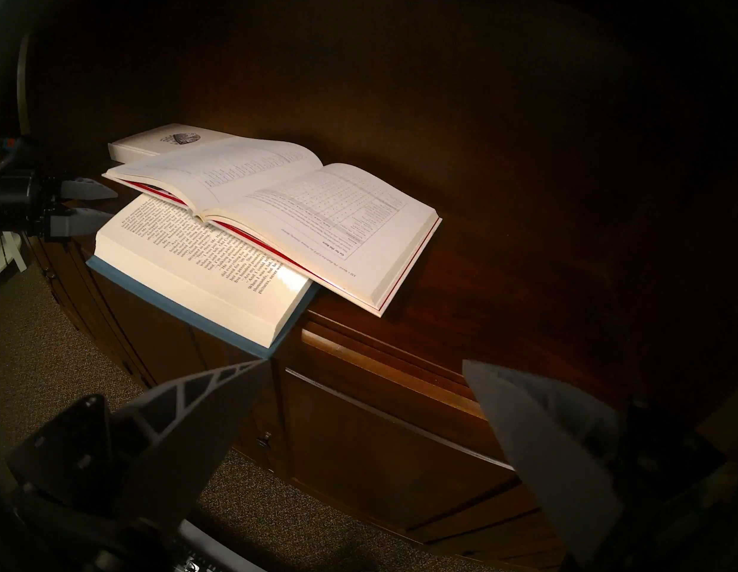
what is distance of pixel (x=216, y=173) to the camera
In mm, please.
about 310 mm
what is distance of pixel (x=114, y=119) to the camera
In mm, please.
about 422 mm
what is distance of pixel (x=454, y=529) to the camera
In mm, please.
about 438 mm
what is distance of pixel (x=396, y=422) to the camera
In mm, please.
about 276 mm
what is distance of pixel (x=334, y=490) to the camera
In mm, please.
about 545 mm
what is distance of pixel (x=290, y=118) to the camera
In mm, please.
about 454 mm
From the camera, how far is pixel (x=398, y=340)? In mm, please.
about 250 mm
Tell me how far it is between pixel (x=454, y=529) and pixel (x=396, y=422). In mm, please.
about 354 mm
